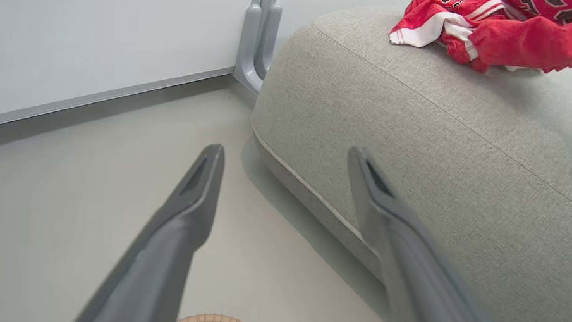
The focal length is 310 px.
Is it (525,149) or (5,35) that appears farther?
(5,35)

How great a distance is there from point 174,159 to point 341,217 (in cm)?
33.7

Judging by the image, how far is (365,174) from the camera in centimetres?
9.6

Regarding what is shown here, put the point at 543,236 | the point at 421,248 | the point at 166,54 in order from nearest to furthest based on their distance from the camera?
the point at 421,248
the point at 543,236
the point at 166,54

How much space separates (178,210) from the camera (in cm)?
7.8

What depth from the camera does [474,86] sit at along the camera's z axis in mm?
381

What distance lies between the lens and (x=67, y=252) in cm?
43.2

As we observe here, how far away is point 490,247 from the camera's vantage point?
0.352 metres

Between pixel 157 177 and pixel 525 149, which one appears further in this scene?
pixel 157 177

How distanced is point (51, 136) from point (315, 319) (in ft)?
1.822

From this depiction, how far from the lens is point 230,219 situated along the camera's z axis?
21.85 inches

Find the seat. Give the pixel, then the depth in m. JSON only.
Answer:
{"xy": [472, 161], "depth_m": 0.347}

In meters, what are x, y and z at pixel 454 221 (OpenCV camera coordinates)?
(0.195, 0.069, 0.366)

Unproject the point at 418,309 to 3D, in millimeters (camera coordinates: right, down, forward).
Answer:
(27, 30, 66)

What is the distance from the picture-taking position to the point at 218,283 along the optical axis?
0.476 meters

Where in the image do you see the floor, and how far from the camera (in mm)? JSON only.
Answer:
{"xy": [30, 206], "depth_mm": 454}

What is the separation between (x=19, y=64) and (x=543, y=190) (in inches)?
27.10

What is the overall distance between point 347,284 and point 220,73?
53.4 cm

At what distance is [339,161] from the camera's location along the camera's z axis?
0.440 meters
